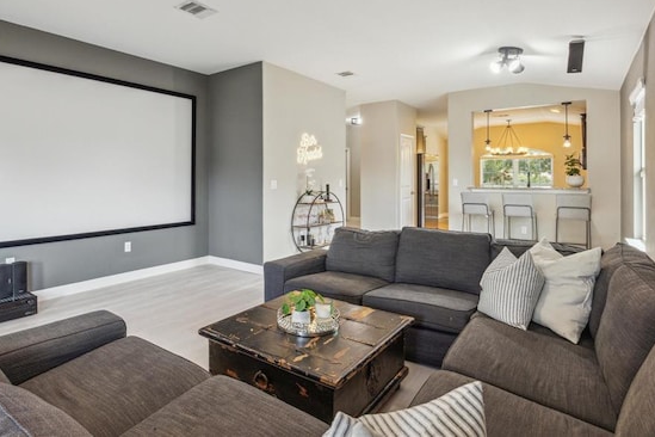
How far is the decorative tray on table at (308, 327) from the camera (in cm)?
212.9
